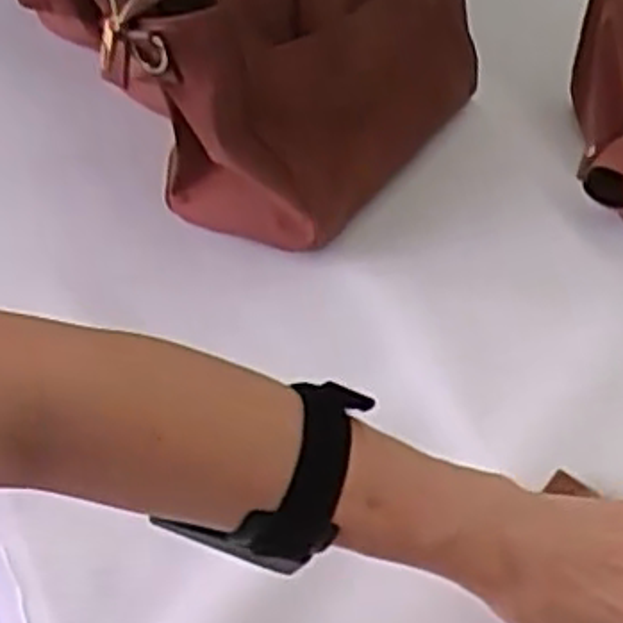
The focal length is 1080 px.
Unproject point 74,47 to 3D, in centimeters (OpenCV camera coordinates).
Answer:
(-19.0, -21.3, 89.7)

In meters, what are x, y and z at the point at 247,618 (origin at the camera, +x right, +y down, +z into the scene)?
(-0.031, 0.150, 0.530)

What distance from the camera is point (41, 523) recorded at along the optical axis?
580 mm

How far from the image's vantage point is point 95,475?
36.4 cm

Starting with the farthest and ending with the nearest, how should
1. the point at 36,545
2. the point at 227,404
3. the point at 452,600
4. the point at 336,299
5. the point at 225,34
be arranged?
the point at 336,299 → the point at 225,34 → the point at 36,545 → the point at 452,600 → the point at 227,404

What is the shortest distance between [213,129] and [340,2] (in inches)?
4.45

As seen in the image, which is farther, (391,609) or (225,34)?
(225,34)

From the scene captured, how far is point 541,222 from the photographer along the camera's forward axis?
29.41 inches

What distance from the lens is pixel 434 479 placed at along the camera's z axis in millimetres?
434

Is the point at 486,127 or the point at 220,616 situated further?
the point at 486,127

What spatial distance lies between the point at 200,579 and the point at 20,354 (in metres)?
0.236

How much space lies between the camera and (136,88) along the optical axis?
828 mm

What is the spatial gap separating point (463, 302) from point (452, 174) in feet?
0.393

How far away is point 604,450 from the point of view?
71.9 cm

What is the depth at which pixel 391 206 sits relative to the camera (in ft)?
2.605

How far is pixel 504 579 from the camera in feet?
1.439

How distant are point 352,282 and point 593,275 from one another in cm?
16.6

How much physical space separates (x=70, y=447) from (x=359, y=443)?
113 millimetres

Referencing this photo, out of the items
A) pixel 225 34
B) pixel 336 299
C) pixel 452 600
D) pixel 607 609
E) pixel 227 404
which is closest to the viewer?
pixel 227 404

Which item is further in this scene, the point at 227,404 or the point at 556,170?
the point at 556,170

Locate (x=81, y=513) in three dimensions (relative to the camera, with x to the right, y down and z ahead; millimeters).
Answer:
(-119, 106, 576)

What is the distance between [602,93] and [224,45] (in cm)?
27.7

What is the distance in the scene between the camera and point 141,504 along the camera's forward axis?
1.271 feet
